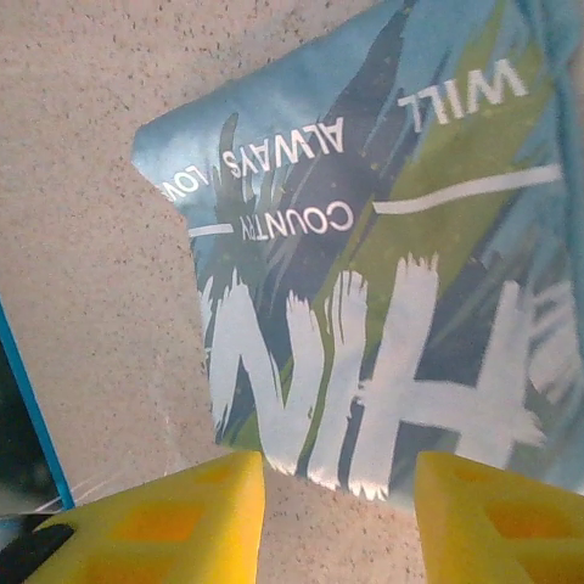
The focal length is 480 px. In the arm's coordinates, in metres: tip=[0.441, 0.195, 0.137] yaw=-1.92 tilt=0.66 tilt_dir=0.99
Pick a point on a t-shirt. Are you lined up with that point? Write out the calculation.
T-shirt: at (391, 280)
Where the gripper would land if lowered vertically: (502, 325)
Offset right in the image ≈ -0.047 m
Offset up in the image ≈ 0.007 m
Image right, in the arm's axes = (cos(yaw), sin(yaw)) = (cos(-1.92), sin(-1.92)) = (-0.342, -0.940)
Image up, in the arm's axes = (-sin(yaw), cos(yaw)) = (0.940, -0.342)
Move = offset right × image right + offset up × image up = -0.047 × (-0.342, -0.940) + 0.007 × (0.940, -0.342) = (0.023, 0.042) m
Goal = tip + move = (0.441, 0.195) + (0.023, 0.042) = (0.464, 0.237) m
Distance to move = √(0.023² + 0.042²) = 0.048 m
Lined up (within 0.02 m)? 0.048 ≥ 0.02, so no
